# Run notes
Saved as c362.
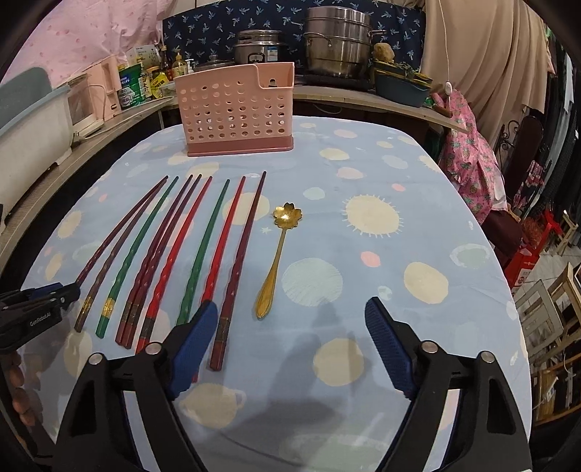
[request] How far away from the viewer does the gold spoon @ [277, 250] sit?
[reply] Around 20.2 cm.
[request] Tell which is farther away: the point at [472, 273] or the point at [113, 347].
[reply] The point at [472, 273].
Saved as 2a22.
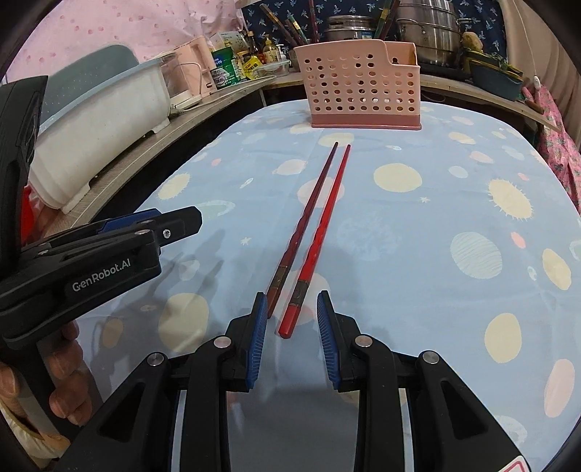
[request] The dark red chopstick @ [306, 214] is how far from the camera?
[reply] Around 19.8 cm.
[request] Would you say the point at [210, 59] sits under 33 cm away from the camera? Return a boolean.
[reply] False
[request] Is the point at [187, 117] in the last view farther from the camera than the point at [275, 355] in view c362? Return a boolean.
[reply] True
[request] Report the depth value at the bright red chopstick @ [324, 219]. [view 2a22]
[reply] Around 18.7 cm.
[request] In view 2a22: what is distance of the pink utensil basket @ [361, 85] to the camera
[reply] Around 25.9 cm.
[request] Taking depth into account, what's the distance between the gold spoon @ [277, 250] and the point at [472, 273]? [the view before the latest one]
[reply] Around 20.4 cm.
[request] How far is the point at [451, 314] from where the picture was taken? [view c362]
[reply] Around 15.1 cm.
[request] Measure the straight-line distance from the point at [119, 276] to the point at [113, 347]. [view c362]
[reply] Around 7.5 cm.
